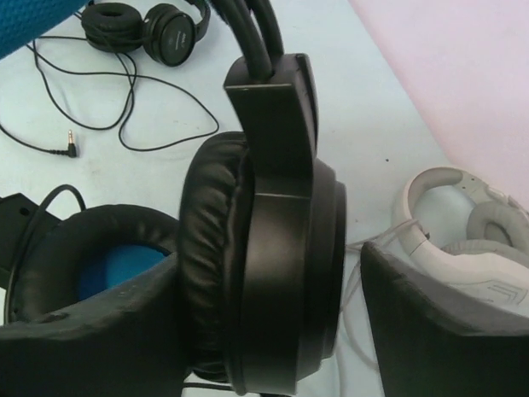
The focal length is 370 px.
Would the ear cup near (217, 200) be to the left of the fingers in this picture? Yes
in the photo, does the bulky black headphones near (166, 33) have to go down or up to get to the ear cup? down
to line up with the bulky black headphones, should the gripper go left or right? left
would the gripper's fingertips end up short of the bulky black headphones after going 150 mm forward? Yes
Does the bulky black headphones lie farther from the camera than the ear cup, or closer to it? farther
